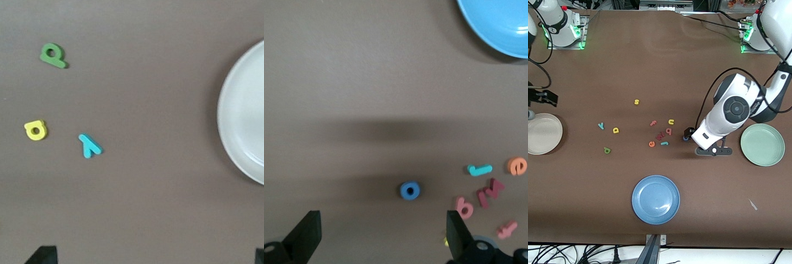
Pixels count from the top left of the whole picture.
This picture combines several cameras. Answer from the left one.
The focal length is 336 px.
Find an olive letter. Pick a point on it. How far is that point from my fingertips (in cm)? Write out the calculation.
Where the fingertips would meet: at (159, 255), depth ≈ 16.4 cm
Olive letter: at (54, 56), depth ≈ 41.4 cm
Ahead = object depth - fingertip depth = 41.4 - 16.4 = 25.0 cm
Right of the fingertips ≈ -14.7 cm
Down from the fingertips ≈ -15.5 cm
Distance = √(ahead² + right² + down²) = √(25.0² + (-14.7)² + (-15.5)²) = 32.9 cm
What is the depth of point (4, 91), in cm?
43.3
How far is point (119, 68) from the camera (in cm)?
42.1
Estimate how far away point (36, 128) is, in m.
0.442
